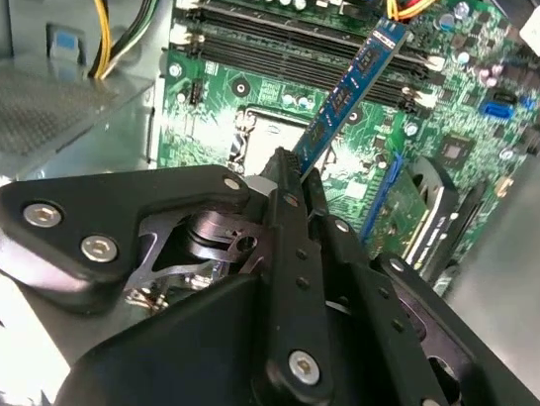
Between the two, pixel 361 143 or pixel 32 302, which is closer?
pixel 32 302

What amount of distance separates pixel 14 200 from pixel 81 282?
0.02 meters

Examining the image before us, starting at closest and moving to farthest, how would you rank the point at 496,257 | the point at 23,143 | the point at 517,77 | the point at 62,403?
the point at 62,403, the point at 23,143, the point at 517,77, the point at 496,257

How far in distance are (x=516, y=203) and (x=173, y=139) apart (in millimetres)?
240

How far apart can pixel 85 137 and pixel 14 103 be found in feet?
0.15

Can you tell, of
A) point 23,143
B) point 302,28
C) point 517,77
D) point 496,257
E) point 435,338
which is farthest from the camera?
point 496,257

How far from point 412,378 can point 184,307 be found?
0.04 metres

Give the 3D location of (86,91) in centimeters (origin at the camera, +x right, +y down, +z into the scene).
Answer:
(-10.6, -6.4, 22.2)

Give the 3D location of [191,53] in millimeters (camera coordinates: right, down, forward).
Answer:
(-47, -90, 234)

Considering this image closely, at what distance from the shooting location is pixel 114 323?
0.07 meters

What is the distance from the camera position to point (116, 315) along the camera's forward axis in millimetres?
75

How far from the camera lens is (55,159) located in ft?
0.51

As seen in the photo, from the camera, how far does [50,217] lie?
0.241 feet

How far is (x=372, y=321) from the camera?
0.09m

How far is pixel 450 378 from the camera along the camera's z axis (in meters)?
0.10

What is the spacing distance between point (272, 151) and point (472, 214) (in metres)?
0.15

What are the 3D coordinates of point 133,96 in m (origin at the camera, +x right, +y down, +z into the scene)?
(-0.082, -0.063, 0.231)

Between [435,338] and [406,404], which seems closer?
[406,404]

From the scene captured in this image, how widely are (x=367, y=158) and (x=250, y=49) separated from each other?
0.11m

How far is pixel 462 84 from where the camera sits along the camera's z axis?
241mm

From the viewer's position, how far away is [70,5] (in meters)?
0.24

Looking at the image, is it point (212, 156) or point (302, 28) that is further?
point (212, 156)

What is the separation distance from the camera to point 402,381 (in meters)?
0.07
